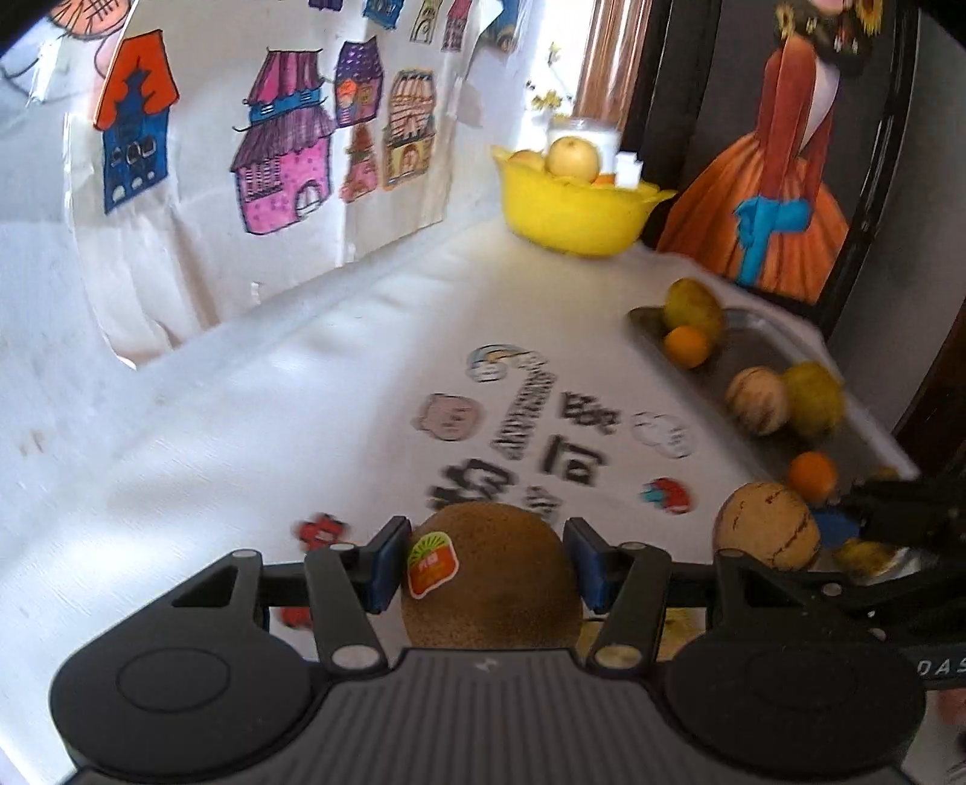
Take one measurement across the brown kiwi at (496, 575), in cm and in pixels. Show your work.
Physical size ~ 5.1 cm
Endpoints: (405, 575), (575, 575)
Size in the image = 575 - 405 = 170 px
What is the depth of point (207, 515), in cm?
16.5
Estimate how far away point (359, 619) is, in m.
0.071
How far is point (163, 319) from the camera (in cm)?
17.6
